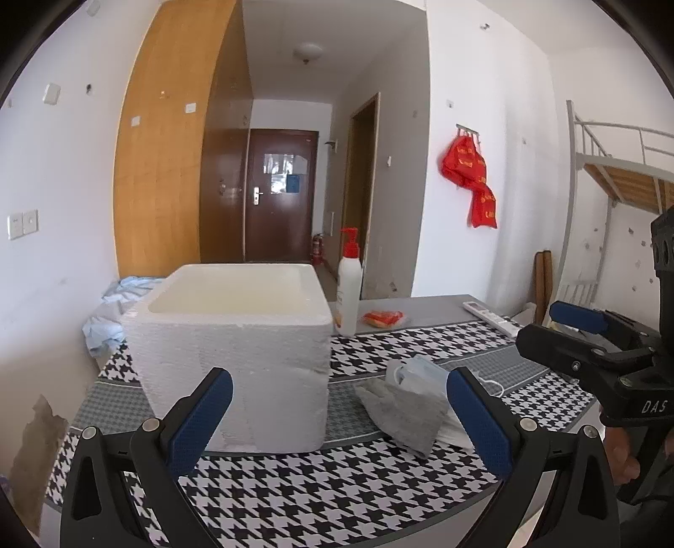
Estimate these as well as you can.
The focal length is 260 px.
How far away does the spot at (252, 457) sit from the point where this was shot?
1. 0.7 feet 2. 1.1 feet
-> 1. 0.7 feet
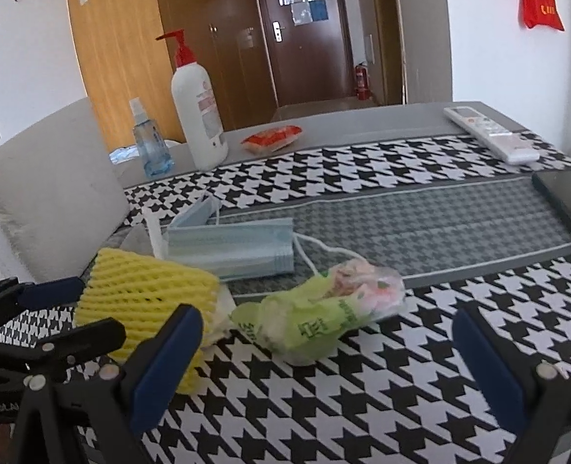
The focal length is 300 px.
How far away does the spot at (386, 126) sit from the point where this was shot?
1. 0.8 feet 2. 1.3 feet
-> 2. 1.3 feet
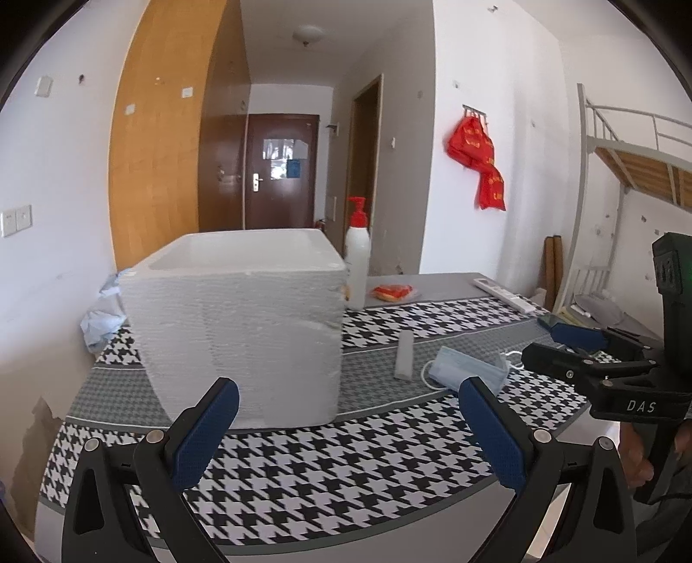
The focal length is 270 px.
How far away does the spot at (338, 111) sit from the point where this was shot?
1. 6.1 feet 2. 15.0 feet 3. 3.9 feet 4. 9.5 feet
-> 4. 9.5 feet
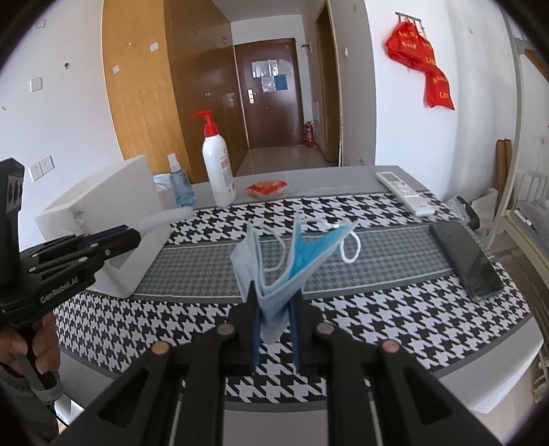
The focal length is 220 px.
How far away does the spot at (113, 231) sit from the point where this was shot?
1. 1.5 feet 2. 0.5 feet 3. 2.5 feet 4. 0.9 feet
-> 2. 0.5 feet
